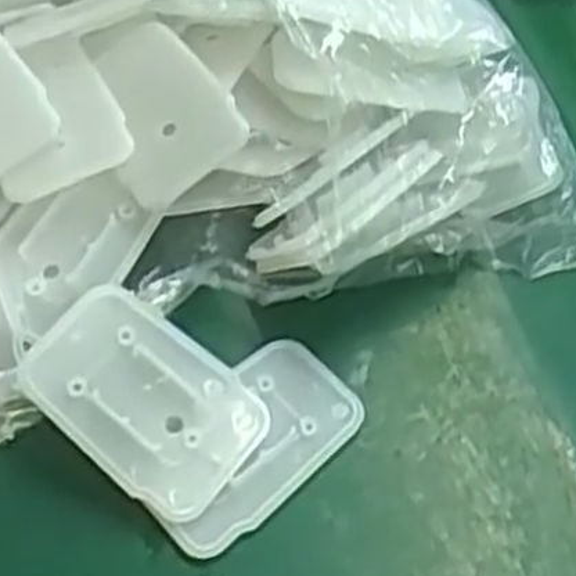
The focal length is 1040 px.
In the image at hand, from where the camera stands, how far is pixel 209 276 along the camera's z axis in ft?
1.14

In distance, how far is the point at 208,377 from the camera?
1.082 feet

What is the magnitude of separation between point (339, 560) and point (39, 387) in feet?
0.33

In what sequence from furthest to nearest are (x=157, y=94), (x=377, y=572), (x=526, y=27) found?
(x=526, y=27)
(x=157, y=94)
(x=377, y=572)

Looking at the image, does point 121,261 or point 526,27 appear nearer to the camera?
point 121,261

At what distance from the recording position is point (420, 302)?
13.99 inches

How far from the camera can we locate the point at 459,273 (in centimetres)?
35.7

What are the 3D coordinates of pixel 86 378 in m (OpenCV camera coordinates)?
(-0.058, 0.026, 0.316)

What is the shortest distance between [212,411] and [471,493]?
0.08 metres

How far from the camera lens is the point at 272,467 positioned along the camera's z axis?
1.055 feet

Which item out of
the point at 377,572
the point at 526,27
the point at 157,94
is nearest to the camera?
the point at 377,572

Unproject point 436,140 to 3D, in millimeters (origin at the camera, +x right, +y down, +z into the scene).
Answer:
(50, -49, 346)

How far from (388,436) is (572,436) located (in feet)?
0.19

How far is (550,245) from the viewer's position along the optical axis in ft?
1.17

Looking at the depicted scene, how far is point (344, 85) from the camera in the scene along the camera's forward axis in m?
0.33

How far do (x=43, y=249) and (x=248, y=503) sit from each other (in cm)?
10.1

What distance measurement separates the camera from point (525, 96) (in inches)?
13.99

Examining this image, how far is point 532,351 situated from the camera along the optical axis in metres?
0.34

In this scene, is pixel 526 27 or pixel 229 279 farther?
pixel 526 27

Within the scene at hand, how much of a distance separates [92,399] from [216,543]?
55mm

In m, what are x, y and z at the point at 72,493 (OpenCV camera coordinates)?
(-0.063, 0.060, 0.321)

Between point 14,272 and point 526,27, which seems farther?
point 526,27

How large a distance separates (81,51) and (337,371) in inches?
5.40
